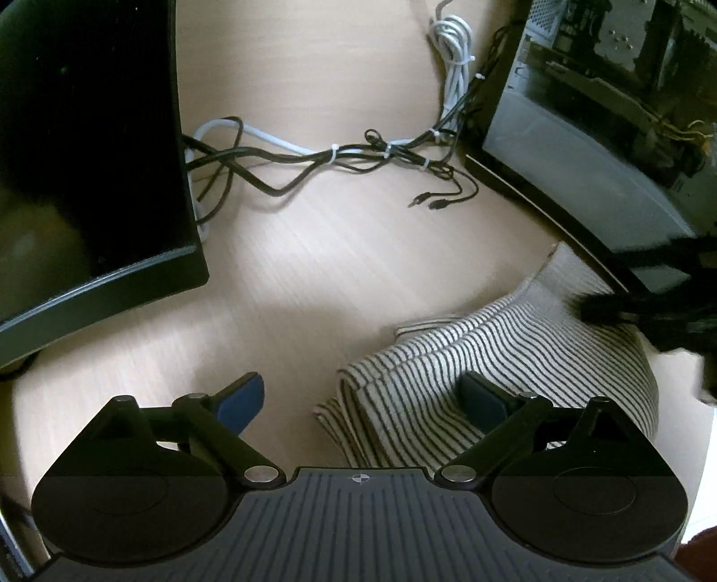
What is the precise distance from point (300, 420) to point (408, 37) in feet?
1.299

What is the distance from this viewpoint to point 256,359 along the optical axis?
19.7cm

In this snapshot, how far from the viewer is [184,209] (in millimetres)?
95

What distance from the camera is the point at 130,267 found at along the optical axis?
0.092 metres

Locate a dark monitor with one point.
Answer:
(90, 157)

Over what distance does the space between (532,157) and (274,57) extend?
298 mm

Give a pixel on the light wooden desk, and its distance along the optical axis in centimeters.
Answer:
(314,251), 26.2 centimeters

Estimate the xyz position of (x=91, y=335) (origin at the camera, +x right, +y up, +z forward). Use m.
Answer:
(-0.188, -0.026, 0.178)

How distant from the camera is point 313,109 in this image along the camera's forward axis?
30.9 centimetres

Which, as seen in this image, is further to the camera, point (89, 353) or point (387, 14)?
point (387, 14)

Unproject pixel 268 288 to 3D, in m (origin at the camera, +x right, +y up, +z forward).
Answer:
(-0.065, 0.007, 0.231)

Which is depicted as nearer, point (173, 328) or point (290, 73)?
point (173, 328)

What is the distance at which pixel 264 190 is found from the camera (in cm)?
23.9

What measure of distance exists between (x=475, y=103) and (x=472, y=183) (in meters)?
0.112

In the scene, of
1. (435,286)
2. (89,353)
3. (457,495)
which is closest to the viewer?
(457,495)

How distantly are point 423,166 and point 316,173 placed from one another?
12.7 cm

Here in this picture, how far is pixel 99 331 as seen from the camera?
182 millimetres

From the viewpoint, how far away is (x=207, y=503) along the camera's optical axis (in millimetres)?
48

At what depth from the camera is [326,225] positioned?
0.930 ft
